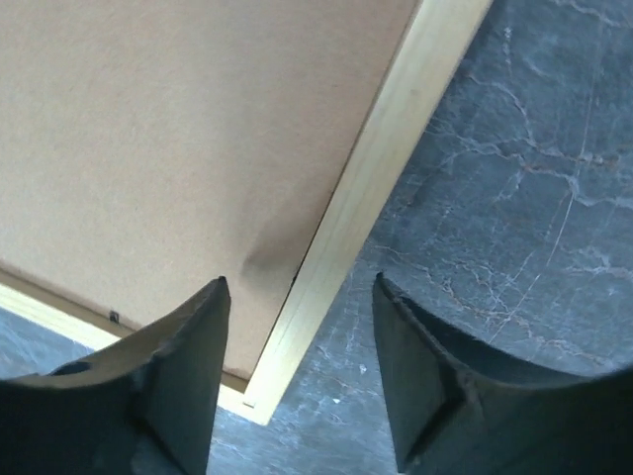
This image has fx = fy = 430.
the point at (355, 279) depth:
6.4in
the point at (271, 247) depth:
6.2in
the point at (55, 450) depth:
2.0in
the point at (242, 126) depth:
5.5in
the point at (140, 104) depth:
5.5in
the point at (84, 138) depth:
5.9in
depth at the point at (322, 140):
5.3in
